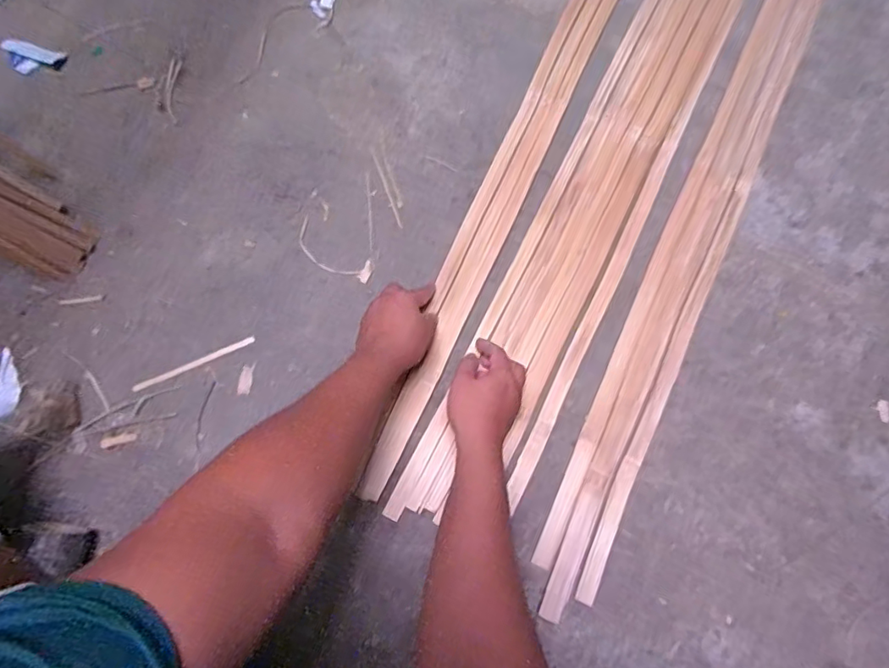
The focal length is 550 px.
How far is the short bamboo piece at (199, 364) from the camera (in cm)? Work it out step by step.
Endpoints: (131, 390), (255, 339)
Actual size ≈ 16.7 cm
Apparent size = √((255 - 131)² + (390 - 339)²) = 134 px
Distance = focal length × actual size / apparent size = 550 × 16.7 / 134 = 68.5 cm
